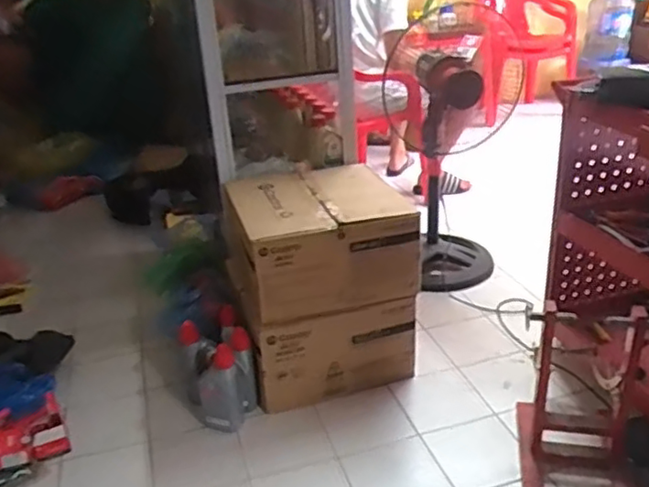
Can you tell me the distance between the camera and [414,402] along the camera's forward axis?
5.422 ft

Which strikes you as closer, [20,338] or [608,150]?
[608,150]

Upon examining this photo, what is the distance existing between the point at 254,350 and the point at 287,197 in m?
0.413

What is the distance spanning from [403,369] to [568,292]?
53.7 centimetres

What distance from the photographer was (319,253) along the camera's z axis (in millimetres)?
1518

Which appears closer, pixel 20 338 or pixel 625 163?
pixel 625 163

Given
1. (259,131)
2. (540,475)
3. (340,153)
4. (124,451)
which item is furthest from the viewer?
(259,131)

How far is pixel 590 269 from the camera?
1.812 m

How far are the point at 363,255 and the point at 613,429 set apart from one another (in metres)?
0.659

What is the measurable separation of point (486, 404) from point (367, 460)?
0.351 metres

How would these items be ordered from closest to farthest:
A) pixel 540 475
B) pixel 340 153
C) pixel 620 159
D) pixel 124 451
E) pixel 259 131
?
pixel 540 475, pixel 124 451, pixel 620 159, pixel 340 153, pixel 259 131

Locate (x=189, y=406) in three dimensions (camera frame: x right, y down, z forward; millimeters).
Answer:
(-344, 418, 1647)

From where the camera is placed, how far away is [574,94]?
1.529m

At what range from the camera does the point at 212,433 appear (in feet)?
5.132

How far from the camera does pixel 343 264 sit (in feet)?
5.072

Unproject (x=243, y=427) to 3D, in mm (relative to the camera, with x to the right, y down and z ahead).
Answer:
(-198, 454, 1585)

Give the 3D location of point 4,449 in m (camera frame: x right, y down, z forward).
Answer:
(-0.718, 0.461, 1.442)

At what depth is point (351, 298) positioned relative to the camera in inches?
62.75

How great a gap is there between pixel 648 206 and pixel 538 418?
0.762m

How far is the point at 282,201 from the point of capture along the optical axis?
5.520 feet

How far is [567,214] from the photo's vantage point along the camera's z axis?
1746 mm

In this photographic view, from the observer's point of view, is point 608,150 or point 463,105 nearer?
point 608,150

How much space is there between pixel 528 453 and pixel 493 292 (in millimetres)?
865
